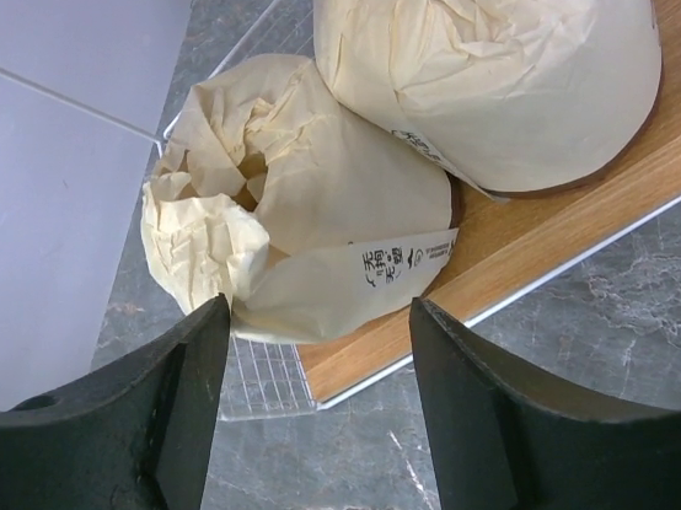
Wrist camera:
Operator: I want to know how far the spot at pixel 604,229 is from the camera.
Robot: That's 21.8 centimetres.
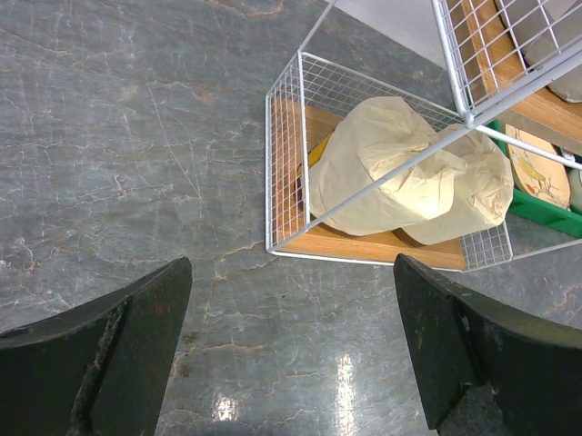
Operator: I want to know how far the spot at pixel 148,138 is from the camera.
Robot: That's 34.4 centimetres.
